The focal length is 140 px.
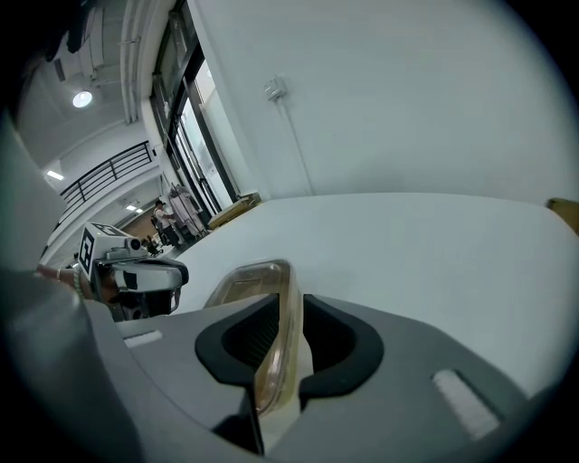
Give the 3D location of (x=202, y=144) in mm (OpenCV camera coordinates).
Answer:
(-1187, -1140, 1481)

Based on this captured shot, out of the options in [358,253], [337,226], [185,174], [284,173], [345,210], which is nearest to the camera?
[358,253]

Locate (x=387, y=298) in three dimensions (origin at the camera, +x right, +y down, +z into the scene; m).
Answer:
(0.119, 0.086, 0.135)

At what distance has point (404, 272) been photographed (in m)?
0.150

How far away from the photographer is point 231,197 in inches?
64.79

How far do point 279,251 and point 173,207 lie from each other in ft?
9.912

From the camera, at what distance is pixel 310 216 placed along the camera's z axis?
407mm

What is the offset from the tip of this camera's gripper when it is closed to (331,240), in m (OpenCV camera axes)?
(0.093, -0.029, 0.170)

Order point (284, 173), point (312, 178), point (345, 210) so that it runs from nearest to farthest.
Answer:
point (345, 210) → point (312, 178) → point (284, 173)

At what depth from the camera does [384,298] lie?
0.452ft

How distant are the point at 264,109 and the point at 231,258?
2.180ft

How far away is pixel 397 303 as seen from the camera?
125mm

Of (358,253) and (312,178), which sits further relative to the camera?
(312,178)

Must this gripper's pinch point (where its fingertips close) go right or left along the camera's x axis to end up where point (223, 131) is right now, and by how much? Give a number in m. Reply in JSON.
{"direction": "left", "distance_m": 0.695}

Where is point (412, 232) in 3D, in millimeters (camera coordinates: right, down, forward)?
(220, 8, 198)

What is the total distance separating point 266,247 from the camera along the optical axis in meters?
0.350

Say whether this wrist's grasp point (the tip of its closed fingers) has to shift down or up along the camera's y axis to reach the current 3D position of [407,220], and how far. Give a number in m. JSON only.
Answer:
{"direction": "up", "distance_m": 0.070}

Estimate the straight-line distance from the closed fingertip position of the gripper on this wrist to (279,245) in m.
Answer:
0.230

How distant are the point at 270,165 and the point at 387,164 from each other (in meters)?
0.549

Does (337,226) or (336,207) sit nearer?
(337,226)

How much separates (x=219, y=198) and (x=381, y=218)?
7.251 ft

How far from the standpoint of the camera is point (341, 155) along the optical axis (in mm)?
467

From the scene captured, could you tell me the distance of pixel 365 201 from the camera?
35.3cm

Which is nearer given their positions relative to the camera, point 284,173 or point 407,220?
point 407,220

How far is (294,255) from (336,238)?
94mm

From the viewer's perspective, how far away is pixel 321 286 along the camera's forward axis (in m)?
0.194

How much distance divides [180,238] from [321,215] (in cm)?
353.4
